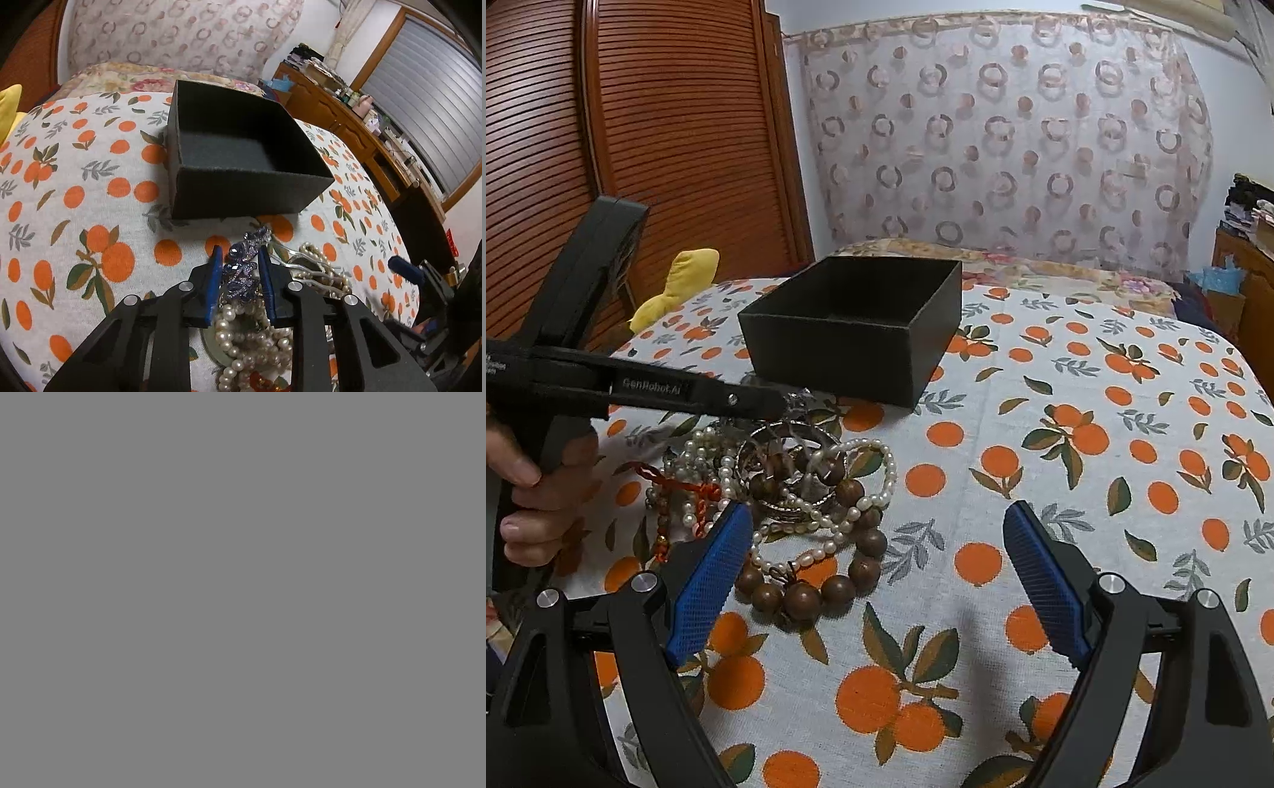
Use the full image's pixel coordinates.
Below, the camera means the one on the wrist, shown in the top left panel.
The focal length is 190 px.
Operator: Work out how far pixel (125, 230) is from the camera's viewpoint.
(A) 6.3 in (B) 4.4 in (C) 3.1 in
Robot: (B)
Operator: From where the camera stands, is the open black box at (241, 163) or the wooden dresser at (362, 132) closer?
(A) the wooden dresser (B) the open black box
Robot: (B)
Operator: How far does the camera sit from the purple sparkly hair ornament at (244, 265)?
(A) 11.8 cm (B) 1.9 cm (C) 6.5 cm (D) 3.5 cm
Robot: (A)
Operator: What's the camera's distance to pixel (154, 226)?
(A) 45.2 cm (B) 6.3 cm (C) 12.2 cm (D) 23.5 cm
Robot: (C)
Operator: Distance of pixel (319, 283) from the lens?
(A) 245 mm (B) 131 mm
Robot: (B)
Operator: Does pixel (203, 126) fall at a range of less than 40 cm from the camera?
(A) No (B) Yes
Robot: (B)
